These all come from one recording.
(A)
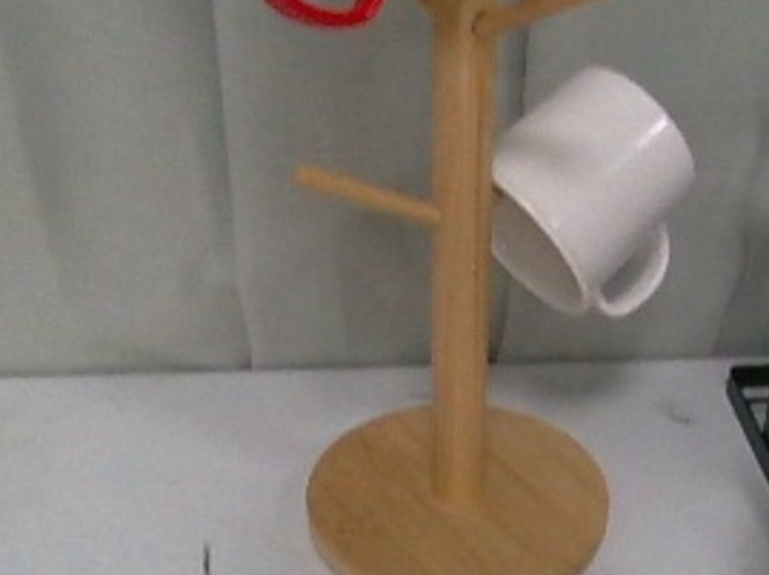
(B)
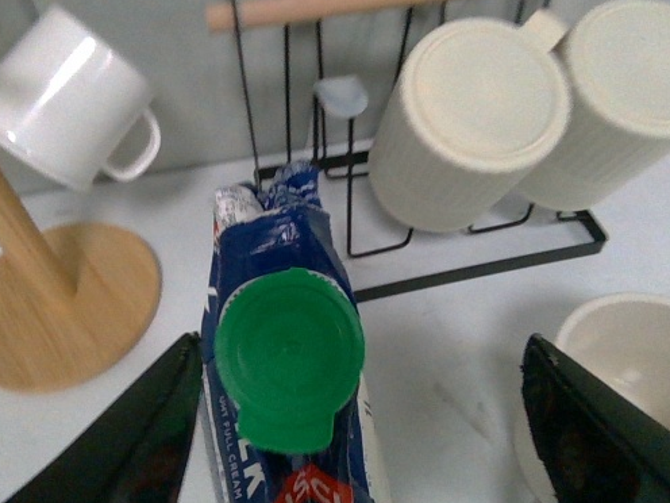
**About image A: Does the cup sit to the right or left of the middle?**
Right.

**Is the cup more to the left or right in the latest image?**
Left.

